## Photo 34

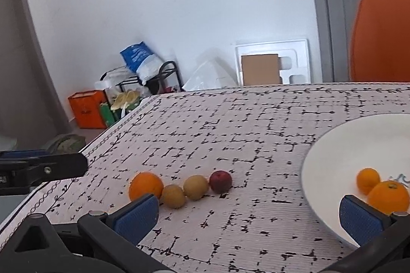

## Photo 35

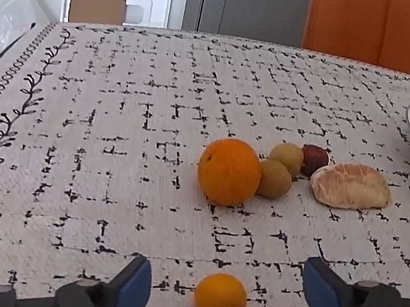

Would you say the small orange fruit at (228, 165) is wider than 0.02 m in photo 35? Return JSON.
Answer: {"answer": true}
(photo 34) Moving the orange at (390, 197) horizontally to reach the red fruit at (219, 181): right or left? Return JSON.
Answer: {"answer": "left"}
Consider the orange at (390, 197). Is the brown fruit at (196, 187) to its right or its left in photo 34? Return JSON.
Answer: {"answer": "left"}
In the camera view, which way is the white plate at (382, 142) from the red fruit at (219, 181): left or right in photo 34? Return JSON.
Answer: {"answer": "right"}
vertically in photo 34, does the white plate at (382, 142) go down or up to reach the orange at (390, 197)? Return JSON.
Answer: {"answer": "down"}
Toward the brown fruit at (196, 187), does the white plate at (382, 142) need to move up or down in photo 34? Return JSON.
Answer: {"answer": "down"}
